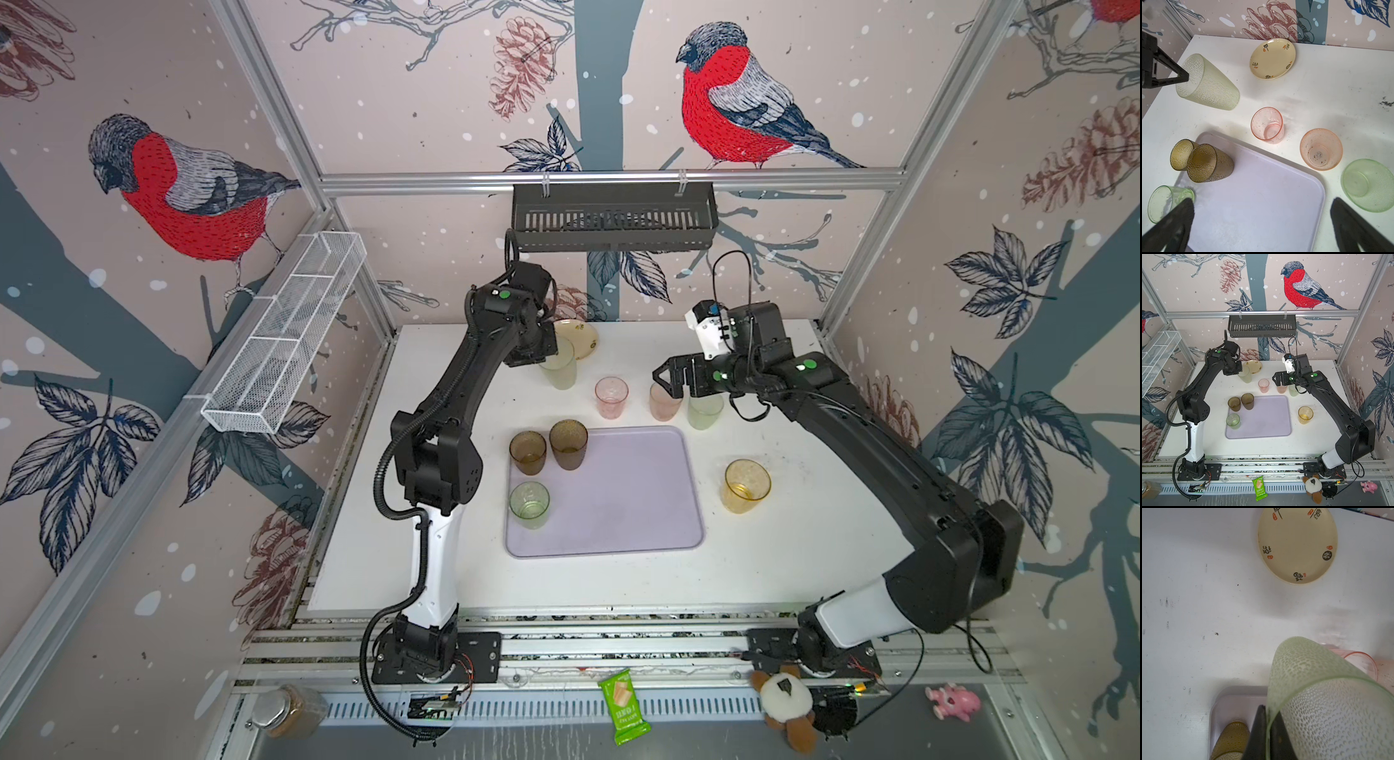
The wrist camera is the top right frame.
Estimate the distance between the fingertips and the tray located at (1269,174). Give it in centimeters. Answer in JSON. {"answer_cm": 26.2}
